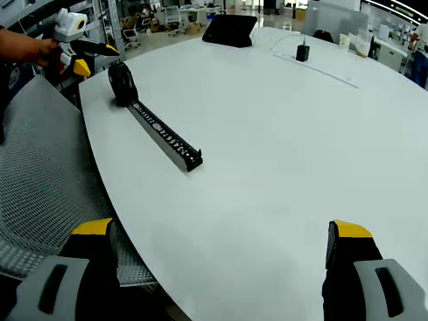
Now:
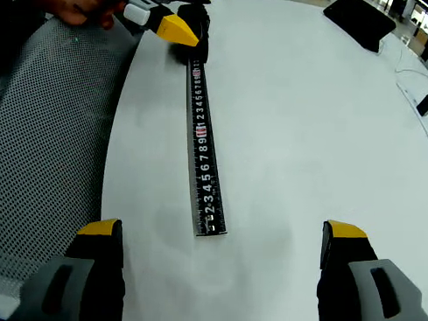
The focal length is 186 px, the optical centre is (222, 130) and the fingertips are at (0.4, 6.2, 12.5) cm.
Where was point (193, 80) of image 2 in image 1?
[137, 110]
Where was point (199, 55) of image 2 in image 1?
[133, 95]
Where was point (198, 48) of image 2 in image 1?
[131, 91]
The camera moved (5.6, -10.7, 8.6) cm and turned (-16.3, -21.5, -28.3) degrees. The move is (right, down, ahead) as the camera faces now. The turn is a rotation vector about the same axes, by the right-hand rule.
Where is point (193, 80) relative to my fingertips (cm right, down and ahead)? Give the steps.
In image 1: (137, 110)
Lens distortion: too large to triangulate
Estimated depth: about 23.8 cm
Right of the camera: about -3.8 cm
Down from the camera: about -6.7 cm
Offset = (right, down, depth) - fingertips = (-3.8, -6.7, 23.8) - (0.4, 6.2, 12.5) = (-4.2, -12.9, 11.3) cm
Between the fingers? no
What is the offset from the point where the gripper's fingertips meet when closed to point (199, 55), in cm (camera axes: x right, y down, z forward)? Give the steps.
In image 1: (133, 95)
Lens distortion: too large to triangulate
Estimated depth: about 25.8 cm
Right of the camera: about -3.3 cm
Down from the camera: about -11.1 cm
Offset = (right, down, depth) - fingertips = (-3.3, -11.1, 25.8) - (0.4, 6.2, 12.5) = (-3.7, -17.3, 13.3) cm
Between the fingers? no
